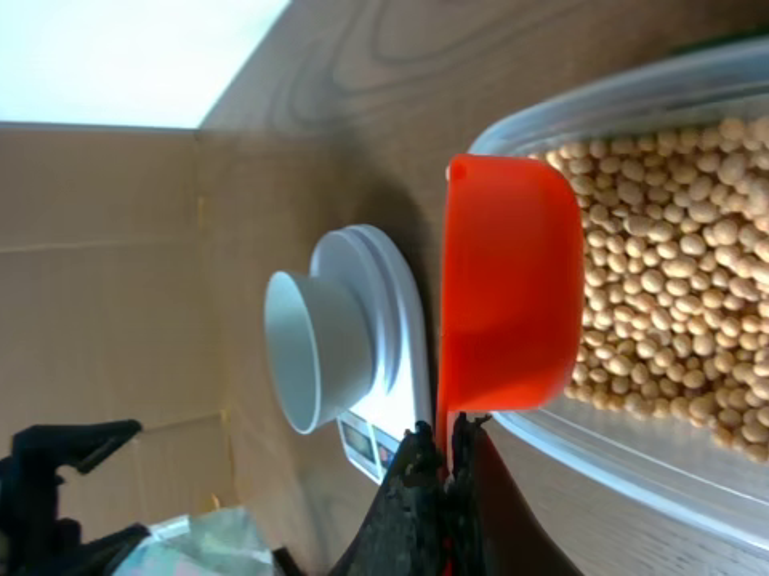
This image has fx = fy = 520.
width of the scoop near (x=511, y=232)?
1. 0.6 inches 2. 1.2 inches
2

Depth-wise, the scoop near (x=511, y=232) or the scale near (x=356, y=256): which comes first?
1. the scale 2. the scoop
2

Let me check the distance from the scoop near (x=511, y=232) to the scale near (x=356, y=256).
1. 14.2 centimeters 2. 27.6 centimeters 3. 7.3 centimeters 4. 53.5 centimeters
2

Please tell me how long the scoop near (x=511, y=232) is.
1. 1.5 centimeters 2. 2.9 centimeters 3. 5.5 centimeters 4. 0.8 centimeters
3

